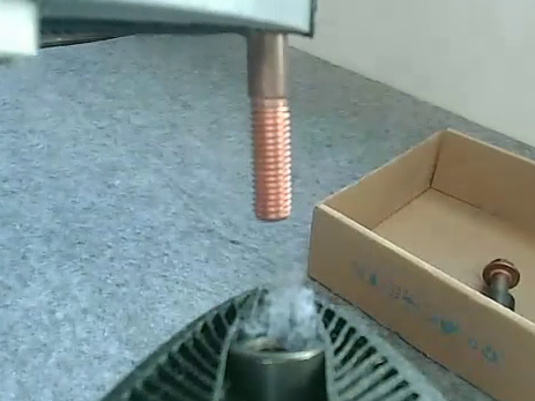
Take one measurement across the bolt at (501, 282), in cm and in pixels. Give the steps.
True span ≈ 1.8 cm
Endpoints: (483, 280), (515, 285)
Apparent span = √((515 − 483)² + (285 − 280)²) = 32 px
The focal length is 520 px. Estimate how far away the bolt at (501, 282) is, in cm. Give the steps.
Depth = focal length × true span / apparent span = 520 × 1.8 / 32 = 29.2 cm
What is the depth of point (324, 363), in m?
0.099
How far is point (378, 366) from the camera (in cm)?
9.7
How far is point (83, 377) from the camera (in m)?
0.242
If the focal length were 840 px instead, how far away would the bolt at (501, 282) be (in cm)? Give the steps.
Depth = focal length × true span / apparent span = 840 × 1.8 / 32 = 47.2 cm
